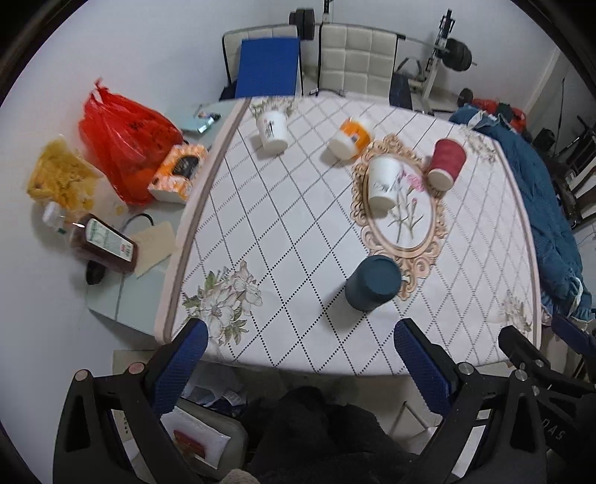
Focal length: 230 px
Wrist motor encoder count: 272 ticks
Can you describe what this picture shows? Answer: A wide-angle view looks down on a table with a white diamond-patterned cover and several cups on it, with black gripper parts in the foreground and chairs and a barbell behind.
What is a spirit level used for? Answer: It is used to check whether a surface is perfectly horizontal or vertical.
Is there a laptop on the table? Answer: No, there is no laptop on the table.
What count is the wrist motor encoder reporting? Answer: 272 ticks
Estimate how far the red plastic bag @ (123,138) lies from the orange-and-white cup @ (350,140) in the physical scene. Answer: 0.508 m
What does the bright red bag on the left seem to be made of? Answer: Thin plastic
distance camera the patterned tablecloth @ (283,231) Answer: 0.422 m
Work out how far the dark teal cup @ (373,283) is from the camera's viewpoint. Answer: 0.278 m
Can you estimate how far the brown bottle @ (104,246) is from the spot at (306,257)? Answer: 0.388 m
